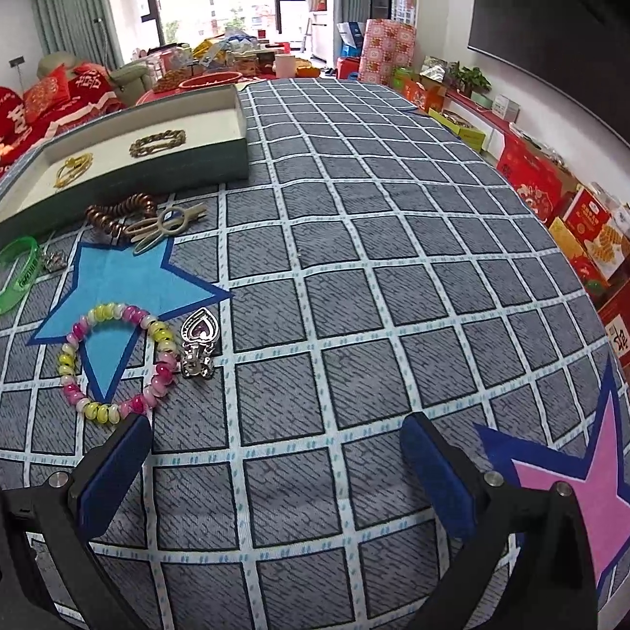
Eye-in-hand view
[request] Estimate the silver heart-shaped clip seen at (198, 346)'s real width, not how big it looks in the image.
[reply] 0.7 inches.
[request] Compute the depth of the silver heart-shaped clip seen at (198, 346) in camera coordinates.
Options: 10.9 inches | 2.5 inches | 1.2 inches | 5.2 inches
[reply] 5.2 inches
